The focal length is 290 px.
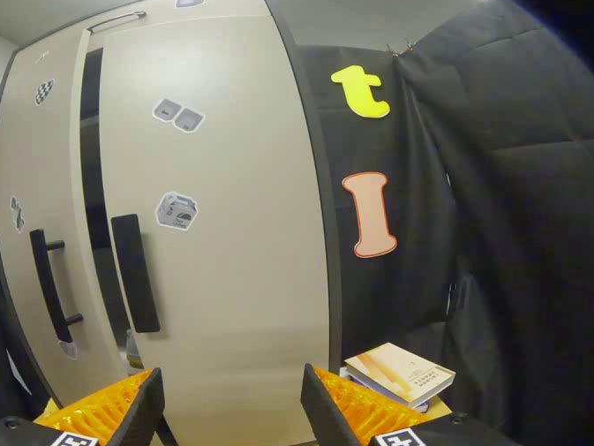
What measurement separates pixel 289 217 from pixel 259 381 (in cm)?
22.9

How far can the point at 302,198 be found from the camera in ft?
1.004

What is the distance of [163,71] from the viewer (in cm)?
25.0

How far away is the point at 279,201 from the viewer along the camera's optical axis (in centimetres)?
29.7

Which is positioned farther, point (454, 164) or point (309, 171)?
point (454, 164)

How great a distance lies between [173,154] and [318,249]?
0.631 feet

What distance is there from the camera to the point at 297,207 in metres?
0.304

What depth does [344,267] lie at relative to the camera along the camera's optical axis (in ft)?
2.767

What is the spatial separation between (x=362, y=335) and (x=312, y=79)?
993 mm

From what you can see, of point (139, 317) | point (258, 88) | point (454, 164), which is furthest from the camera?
point (454, 164)

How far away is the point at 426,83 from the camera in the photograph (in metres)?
0.850

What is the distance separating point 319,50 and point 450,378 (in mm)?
1240

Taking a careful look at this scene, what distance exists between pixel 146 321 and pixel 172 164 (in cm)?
18.6

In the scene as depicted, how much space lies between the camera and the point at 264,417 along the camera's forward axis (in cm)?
30.0

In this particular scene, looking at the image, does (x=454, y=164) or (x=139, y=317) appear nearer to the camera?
(x=139, y=317)

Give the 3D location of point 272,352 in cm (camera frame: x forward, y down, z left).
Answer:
(29.8, 17.2, 2.3)

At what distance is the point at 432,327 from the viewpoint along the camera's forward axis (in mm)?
883

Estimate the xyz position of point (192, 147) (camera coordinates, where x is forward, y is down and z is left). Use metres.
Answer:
(0.265, -0.090, 0.102)

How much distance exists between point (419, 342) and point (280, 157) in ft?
3.084

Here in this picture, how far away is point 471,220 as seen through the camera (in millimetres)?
811

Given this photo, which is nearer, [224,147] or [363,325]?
[224,147]

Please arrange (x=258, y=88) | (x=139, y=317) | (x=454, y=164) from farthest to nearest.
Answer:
(x=454, y=164)
(x=258, y=88)
(x=139, y=317)

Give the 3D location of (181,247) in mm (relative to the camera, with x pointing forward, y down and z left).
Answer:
(262, 27, 114)
